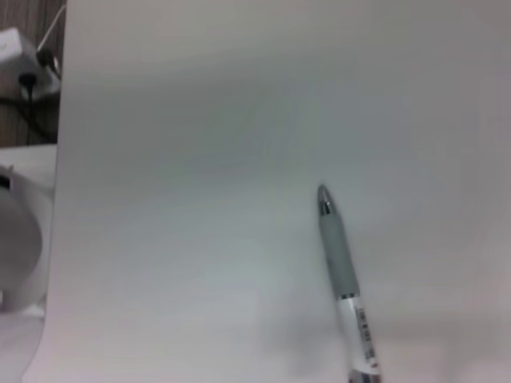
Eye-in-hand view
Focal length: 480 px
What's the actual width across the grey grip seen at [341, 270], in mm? About 11 millimetres
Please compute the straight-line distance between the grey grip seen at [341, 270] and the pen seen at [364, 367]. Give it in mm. About 42 millimetres
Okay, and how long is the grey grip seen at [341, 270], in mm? About 38 millimetres
